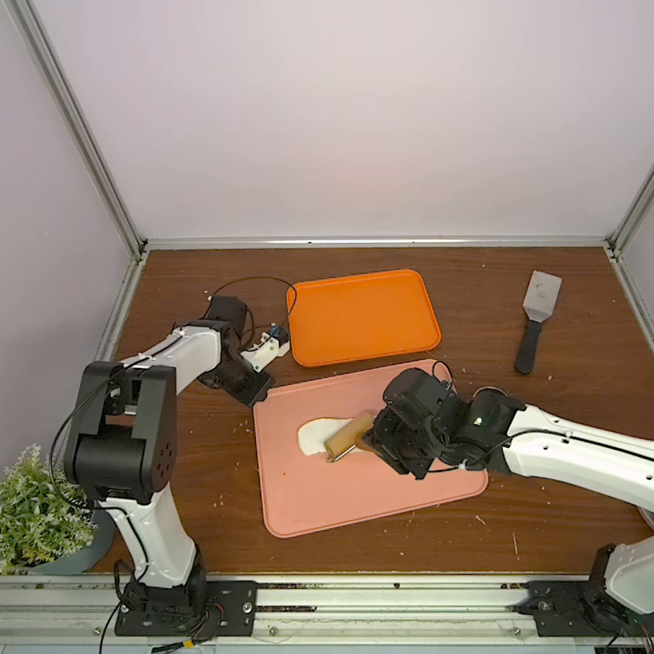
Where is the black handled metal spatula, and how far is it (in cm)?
(540, 298), 112.4 cm
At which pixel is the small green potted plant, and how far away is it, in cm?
(36, 516), 66.9 cm
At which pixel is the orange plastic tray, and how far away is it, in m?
(366, 317), 1.129 m
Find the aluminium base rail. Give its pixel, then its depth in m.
(289, 611), 0.759 m
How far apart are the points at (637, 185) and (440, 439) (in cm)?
87.4
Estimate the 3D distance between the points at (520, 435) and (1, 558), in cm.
66.0
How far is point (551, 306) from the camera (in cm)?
112.1
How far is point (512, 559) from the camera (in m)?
0.793
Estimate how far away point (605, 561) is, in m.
0.663
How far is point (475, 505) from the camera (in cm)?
84.7
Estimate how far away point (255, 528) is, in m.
0.829
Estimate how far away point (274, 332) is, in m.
0.912
